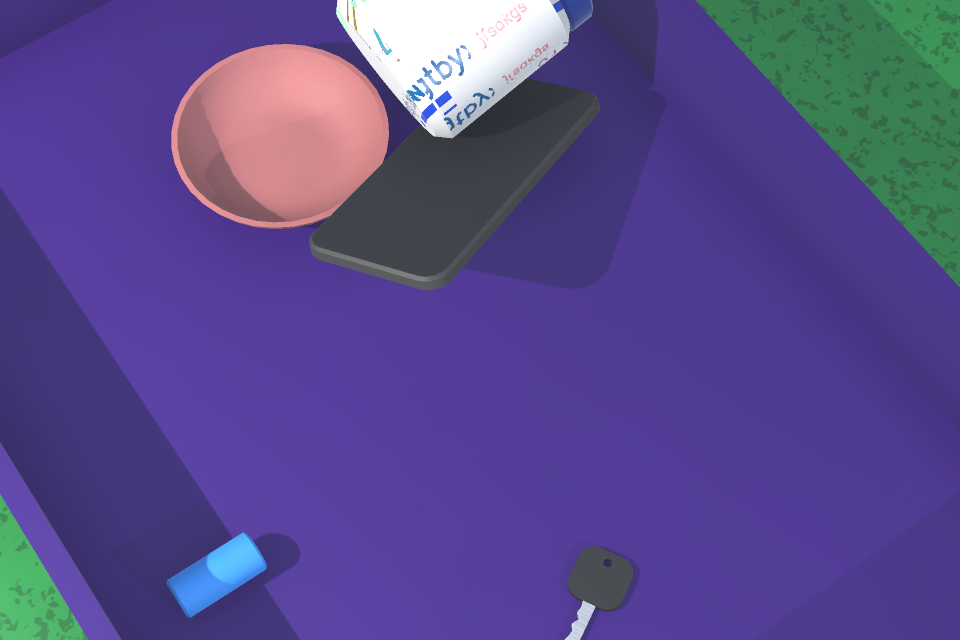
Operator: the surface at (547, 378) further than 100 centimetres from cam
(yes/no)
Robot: no
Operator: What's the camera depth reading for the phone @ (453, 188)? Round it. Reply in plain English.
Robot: Depth: 80 centimetres.
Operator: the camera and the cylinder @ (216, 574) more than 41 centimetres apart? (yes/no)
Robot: yes
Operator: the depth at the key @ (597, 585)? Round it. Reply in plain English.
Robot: 76 centimetres, roughly.
